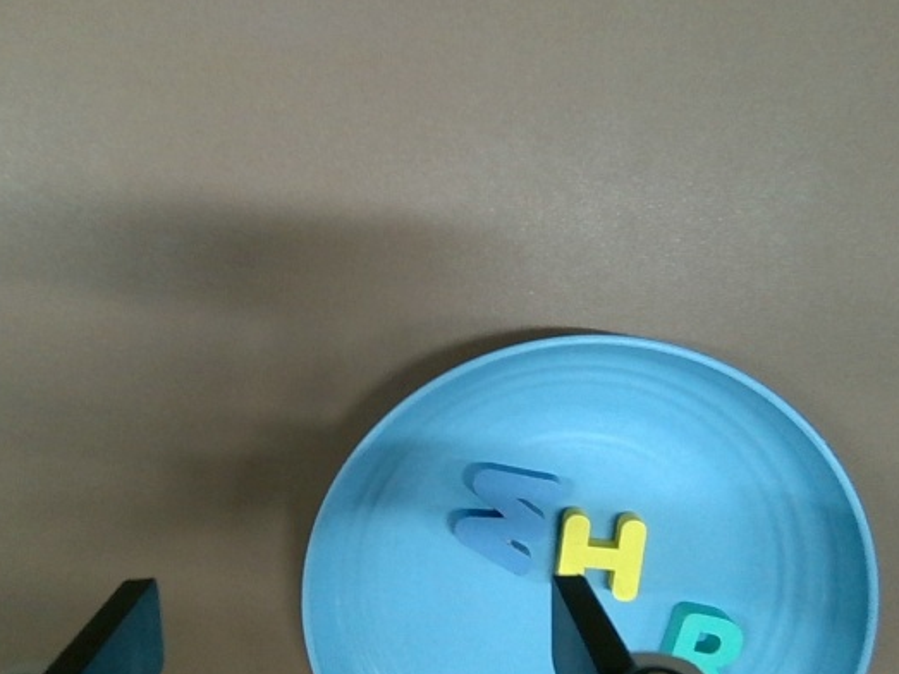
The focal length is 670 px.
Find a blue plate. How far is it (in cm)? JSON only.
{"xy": [415, 616], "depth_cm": 25.2}
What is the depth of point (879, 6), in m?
0.220
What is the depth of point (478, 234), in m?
0.238
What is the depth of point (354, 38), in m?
0.230
